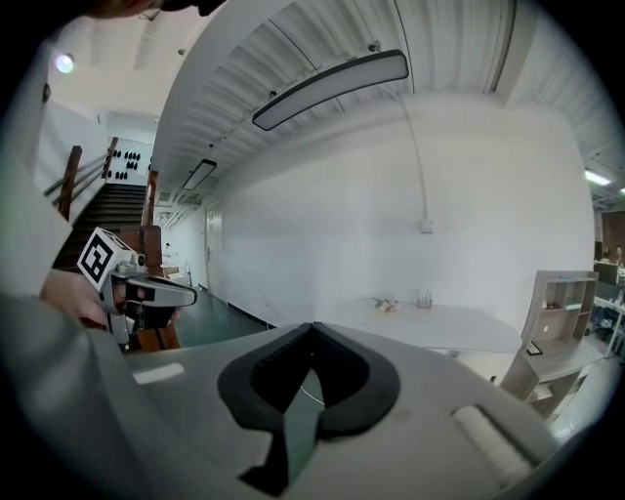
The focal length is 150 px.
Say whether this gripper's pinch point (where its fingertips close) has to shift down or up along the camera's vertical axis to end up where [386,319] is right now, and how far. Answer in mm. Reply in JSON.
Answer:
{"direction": "down", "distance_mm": 377}

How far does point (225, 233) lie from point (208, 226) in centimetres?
95.4

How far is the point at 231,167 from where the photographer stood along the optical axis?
2.283 metres

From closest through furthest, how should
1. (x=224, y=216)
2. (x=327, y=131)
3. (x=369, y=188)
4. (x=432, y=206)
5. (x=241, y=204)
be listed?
(x=432, y=206), (x=369, y=188), (x=327, y=131), (x=241, y=204), (x=224, y=216)

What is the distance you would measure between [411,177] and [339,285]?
1090 millimetres

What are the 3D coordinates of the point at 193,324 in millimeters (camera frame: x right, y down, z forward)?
(-1889, 1201, 1831)

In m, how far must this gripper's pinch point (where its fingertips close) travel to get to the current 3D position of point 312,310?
1.507

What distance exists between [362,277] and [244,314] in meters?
2.098

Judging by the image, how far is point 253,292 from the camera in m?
2.057

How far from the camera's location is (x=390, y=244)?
1064 mm

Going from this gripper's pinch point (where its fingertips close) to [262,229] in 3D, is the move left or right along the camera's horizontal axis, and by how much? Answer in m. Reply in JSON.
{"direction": "left", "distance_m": 0.646}

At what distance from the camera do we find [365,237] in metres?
1.167

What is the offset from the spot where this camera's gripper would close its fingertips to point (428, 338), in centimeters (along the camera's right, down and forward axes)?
(58.4, 38.9, 44.8)

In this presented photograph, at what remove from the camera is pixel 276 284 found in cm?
175.9

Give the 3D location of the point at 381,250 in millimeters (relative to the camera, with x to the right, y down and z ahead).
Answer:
(547, 7, 1103)

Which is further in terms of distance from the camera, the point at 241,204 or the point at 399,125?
the point at 241,204

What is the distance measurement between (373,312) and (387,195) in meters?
0.878

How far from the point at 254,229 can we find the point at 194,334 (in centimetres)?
176.5

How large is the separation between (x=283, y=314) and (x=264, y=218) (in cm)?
125.5

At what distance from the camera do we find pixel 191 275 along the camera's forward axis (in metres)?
4.069

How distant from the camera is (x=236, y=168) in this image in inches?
87.59

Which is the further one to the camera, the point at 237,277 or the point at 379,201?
the point at 237,277

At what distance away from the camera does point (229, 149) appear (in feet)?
5.786

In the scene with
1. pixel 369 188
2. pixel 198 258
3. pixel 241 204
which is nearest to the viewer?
pixel 369 188

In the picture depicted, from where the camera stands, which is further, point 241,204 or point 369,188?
point 241,204

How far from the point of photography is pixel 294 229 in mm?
1566

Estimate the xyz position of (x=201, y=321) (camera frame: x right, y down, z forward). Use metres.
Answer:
(-1.817, 1.189, 1.950)
